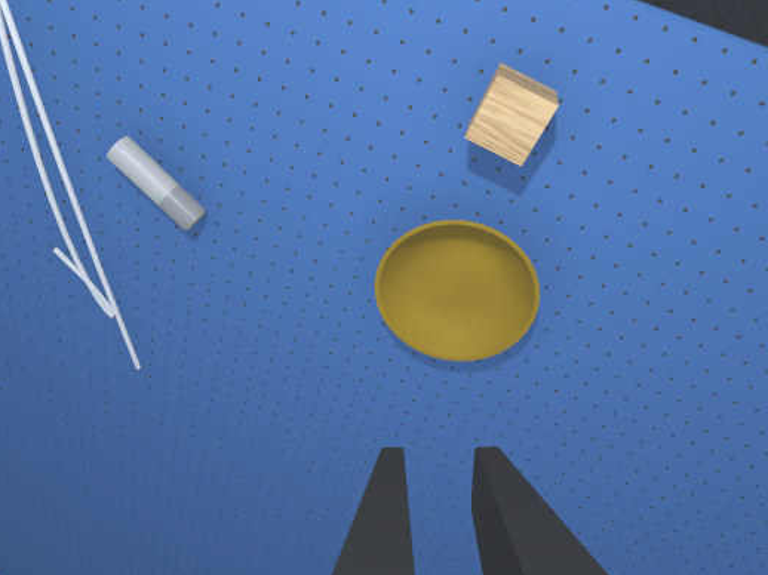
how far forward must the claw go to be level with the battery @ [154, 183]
29.8 cm
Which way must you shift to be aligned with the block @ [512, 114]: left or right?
right
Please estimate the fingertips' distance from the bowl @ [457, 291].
29.2 cm
